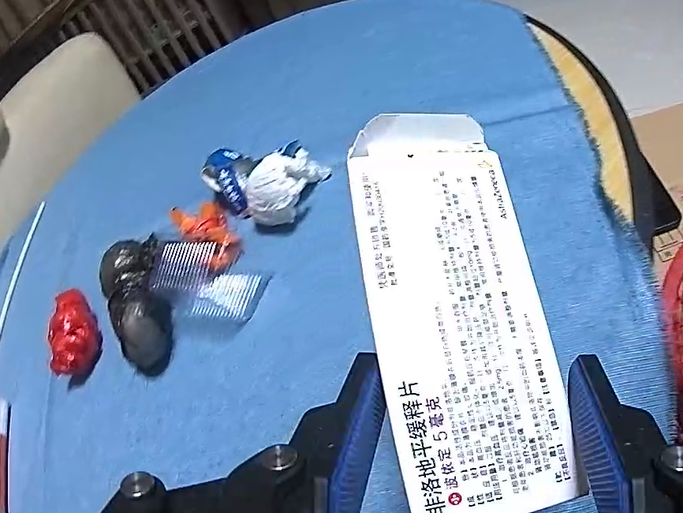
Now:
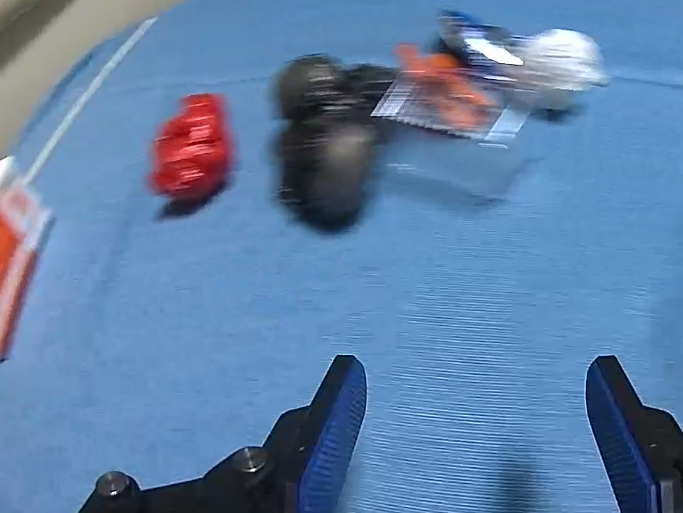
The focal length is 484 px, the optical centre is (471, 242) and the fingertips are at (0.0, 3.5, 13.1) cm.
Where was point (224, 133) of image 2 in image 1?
[84, 318]
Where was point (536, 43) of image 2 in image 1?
[255, 175]
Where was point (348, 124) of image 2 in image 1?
[131, 304]
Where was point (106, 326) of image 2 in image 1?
[55, 474]
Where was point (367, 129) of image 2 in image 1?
[145, 301]
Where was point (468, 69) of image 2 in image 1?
[224, 210]
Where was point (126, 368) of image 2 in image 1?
[71, 500]
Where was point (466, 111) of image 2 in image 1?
[220, 252]
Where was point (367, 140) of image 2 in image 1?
[146, 310]
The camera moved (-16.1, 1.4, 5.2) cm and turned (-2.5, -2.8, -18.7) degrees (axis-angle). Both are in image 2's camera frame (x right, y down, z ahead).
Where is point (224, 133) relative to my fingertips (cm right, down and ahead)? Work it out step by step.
Match in image 1: (84, 318)
Lens distortion: too large to triangulate
Depth ≈ 27.5 cm
Right of the camera ≈ -15.8 cm
Down from the camera ≈ -7.0 cm
From the fingertips = (right, down, depth) - fingertips = (-15.8, -7.0, 27.5) - (0.0, 3.5, 13.1) = (-15.8, -10.5, 14.4) cm
Between the fingers? no
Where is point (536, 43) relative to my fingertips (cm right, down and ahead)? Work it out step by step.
Match in image 1: (255, 175)
Lens distortion: too large to triangulate
Depth ≈ 28.6 cm
Right of the camera ≈ 4.1 cm
Down from the camera ≈ -12.6 cm
From the fingertips = (right, down, depth) - fingertips = (4.1, -12.6, 28.6) - (0.0, 3.5, 13.1) = (4.1, -16.1, 15.5) cm
Between the fingers? no
